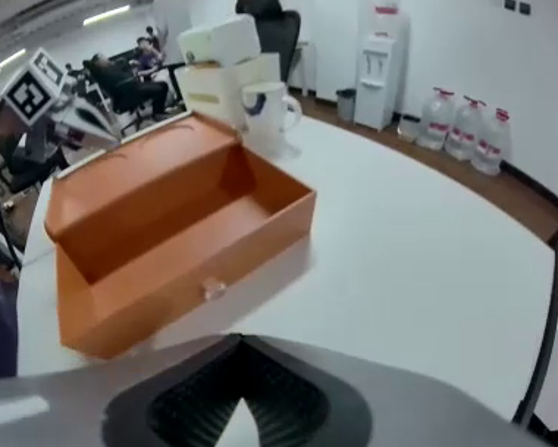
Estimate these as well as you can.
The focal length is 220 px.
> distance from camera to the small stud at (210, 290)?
Approximately 187mm.
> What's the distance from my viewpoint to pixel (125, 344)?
Approximately 159mm.
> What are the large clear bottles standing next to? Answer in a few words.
the white wall
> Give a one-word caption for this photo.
Office
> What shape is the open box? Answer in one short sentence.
The box is a long rectangle.
